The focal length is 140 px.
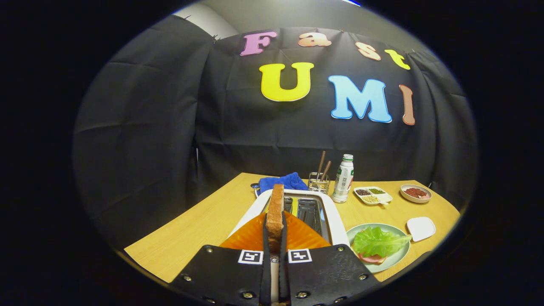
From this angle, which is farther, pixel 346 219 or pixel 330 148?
pixel 330 148

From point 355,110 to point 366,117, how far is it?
0.251 feet

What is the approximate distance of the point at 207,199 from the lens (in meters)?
0.46

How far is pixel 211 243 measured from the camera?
9.53 inches

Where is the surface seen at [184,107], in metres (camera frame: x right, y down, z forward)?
(-0.556, -0.355, 0.660)

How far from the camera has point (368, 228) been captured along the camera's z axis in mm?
264

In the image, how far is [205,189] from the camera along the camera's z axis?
861 millimetres

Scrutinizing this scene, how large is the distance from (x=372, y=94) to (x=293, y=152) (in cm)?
59.9

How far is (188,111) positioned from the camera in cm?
69.7

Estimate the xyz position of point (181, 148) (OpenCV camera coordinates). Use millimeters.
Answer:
(-568, -69, 700)

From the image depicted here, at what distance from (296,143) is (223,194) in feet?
1.43

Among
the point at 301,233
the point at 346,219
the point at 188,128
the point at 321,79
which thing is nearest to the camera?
the point at 301,233

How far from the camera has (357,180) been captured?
2.233ft

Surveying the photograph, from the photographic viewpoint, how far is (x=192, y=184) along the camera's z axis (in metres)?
0.83

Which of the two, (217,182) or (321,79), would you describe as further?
(217,182)

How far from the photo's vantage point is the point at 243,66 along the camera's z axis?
66.4 centimetres

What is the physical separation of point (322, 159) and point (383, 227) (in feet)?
1.21

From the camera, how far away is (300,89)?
24.89 inches

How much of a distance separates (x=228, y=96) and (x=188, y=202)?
82.0 centimetres

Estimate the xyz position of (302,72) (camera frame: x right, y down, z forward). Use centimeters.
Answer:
(14.6, -54.2, 61.1)

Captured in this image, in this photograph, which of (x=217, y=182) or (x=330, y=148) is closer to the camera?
(x=330, y=148)

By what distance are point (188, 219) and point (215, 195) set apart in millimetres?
182

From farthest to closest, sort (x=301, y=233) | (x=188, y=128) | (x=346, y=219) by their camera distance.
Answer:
(x=188, y=128) → (x=346, y=219) → (x=301, y=233)
